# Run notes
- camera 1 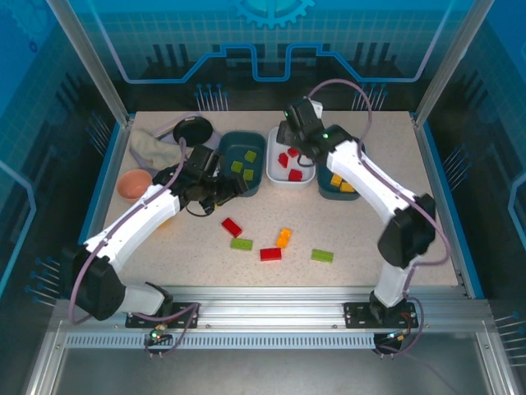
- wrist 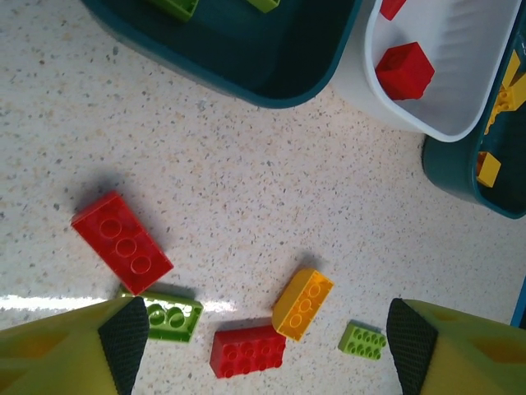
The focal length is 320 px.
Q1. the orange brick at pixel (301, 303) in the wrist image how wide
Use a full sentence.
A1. The orange brick at pixel (301, 303) in the wrist image measures 0.038 m across.

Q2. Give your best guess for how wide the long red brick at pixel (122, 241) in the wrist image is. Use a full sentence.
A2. The physical width of the long red brick at pixel (122, 241) in the wrist image comes out to 0.031 m.

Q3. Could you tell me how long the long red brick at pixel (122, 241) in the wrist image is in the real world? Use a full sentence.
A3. The real-world length of the long red brick at pixel (122, 241) in the wrist image comes to approximately 0.066 m.

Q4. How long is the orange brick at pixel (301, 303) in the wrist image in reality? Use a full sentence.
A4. In the real world, the longest dimension of the orange brick at pixel (301, 303) in the wrist image is about 0.065 m.

